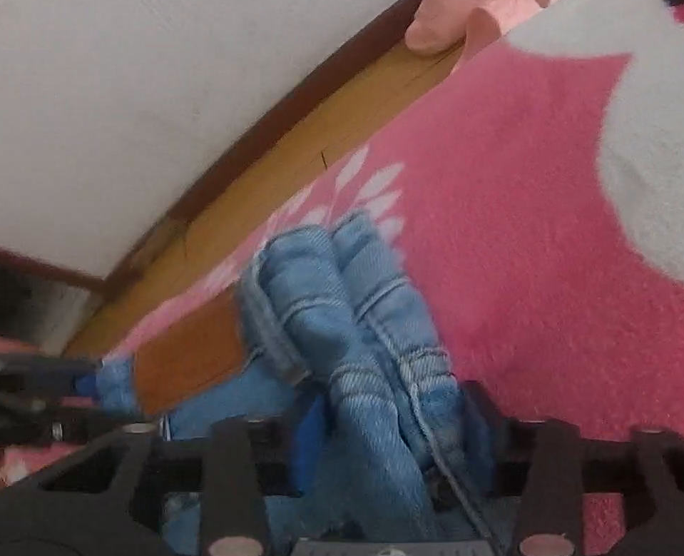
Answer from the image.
I wonder if the spot at [656, 83] is further away from the camera than the spot at [494, 146].
=> No.
Please report the distance between the lens and the spot at [167, 273]. In cm, please. A rough figure will do. Say it as you would aloud.
=> One hundred thirty-four centimetres.
Which is closer to where the photo was taken from, the spot at [66, 246] or the spot at [624, 378]?
=> The spot at [624, 378].
Which is at less depth: the spot at [237, 443] or the spot at [496, 299]?
=> The spot at [237, 443].
